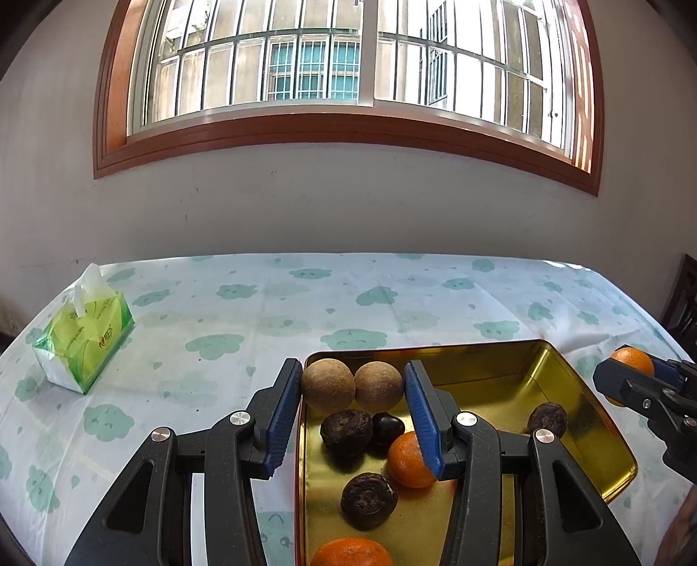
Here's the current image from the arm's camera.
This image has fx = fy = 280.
the gold tin @ (x=575, y=385) z-depth: 0.170 m
the small orange @ (x=406, y=460) z-depth: 0.143 m
the cloud-patterned tablecloth @ (x=261, y=304) z-depth: 0.356 m
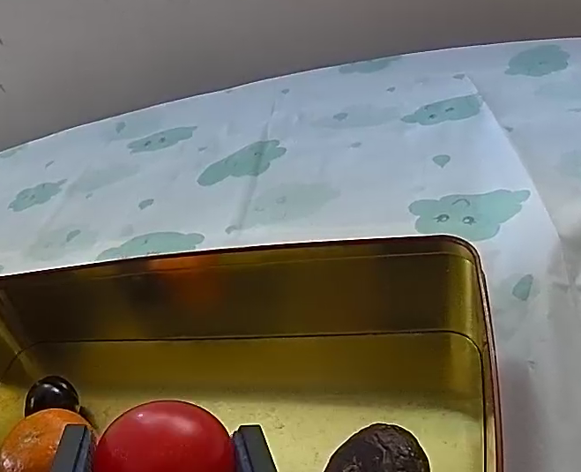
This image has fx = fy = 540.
the red tomato @ (x=165, y=468) z-depth: 0.097 m
the spot at (x=139, y=176) z-depth: 0.420 m
the spot at (x=71, y=168) z-depth: 0.482 m
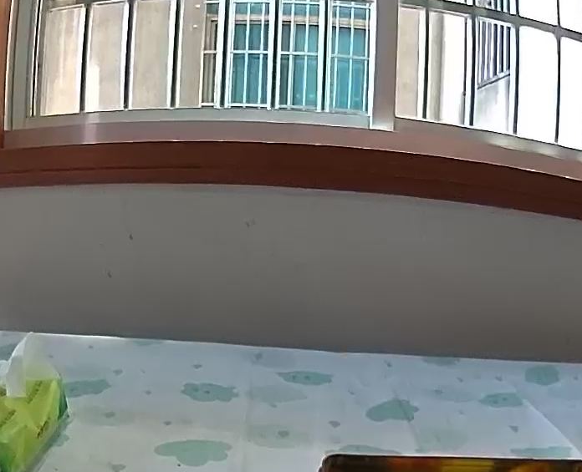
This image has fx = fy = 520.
the spot at (x=151, y=75) z-depth: 0.996 m
the spot at (x=394, y=93) z-depth: 0.863 m
the spot at (x=568, y=78) z-depth: 0.966 m
